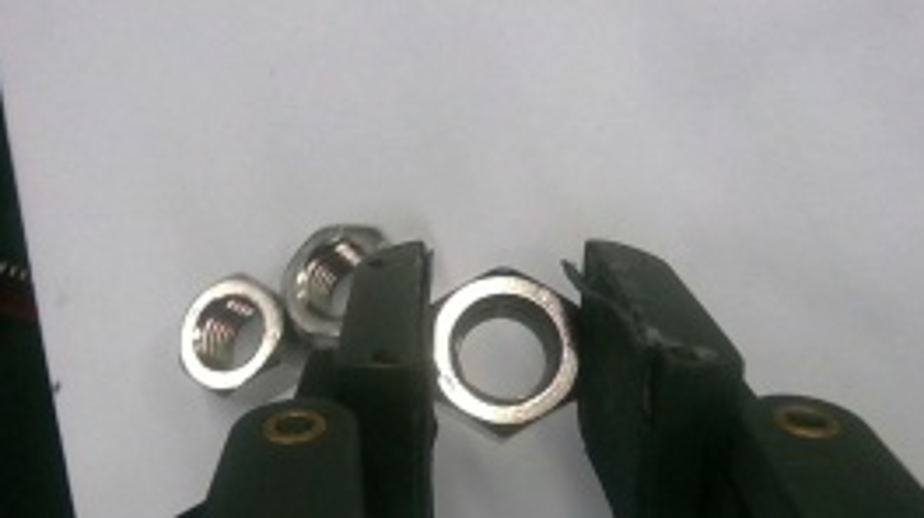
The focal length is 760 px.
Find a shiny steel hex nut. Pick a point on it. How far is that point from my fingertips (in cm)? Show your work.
Where the fingertips would meet: pixel (510, 369), depth: about 11.2 cm
Shiny steel hex nut: pixel (236, 299), depth: about 13.8 cm
Ahead = object depth - fingertip depth = 13.8 - 11.2 = 2.6 cm
Right of the fingertips: about -4.8 cm
Down from the fingertips: about -1.1 cm
Total distance = sqrt(ahead^2 + right^2 + down^2) = sqrt(2.6^2 + (-4.8)^2 + (-1.1)^2) = 5.6 cm
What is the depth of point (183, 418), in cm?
14.7
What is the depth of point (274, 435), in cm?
7.4
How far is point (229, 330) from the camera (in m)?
0.143
